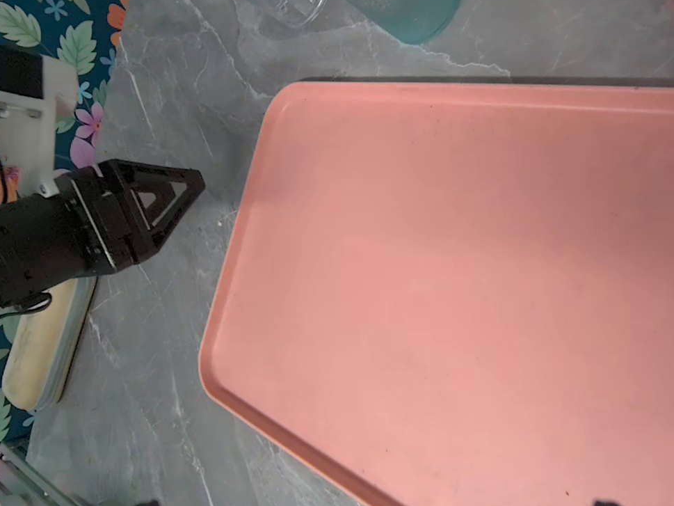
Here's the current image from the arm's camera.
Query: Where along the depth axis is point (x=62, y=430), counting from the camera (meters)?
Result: 0.585
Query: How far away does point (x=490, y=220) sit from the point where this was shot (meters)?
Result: 0.298
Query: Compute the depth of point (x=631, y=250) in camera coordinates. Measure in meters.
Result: 0.246
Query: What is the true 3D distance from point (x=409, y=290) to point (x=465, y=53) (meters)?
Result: 0.163
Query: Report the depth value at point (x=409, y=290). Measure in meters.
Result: 0.325
